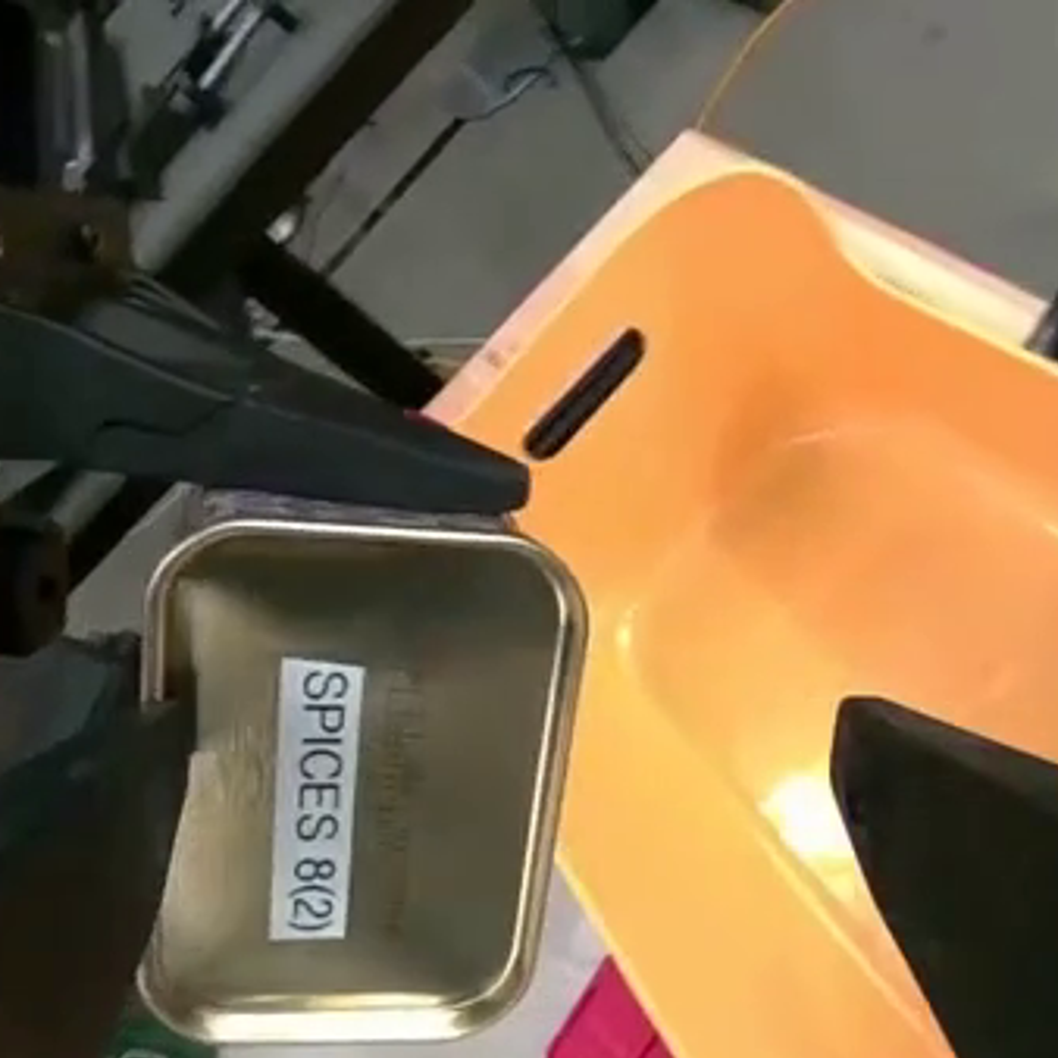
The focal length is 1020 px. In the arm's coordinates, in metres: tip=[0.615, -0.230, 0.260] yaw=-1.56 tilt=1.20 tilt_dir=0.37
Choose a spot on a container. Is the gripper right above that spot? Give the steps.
Container: pixel (364, 636)
Spot straight below the gripper: (539, 750)
Offset right in the image ~ -0.009 m
Offset up in the image ~ 0.010 m
Image right, in the arm's axes = (cos(yaw), sin(yaw)) = (cos(-1.56), sin(-1.56)) = (0.011, -1.000)
Image up, in the arm's axes = (-sin(yaw), cos(yaw)) = (1.000, 0.011)
Move = offset right * image right + offset up * image up = -0.009 * (0.011, -1.000) + 0.010 * (1.000, 0.011) = (0.010, 0.009) m
New position = tip + move = (0.615, -0.230) + (0.010, 0.009) = (0.625, -0.221) m
Distance to move = sqrt(0.010**2 + 0.009**2) = 0.013 m
Lined up (within 0.02 m)? 0.013 < 0.02, so yes
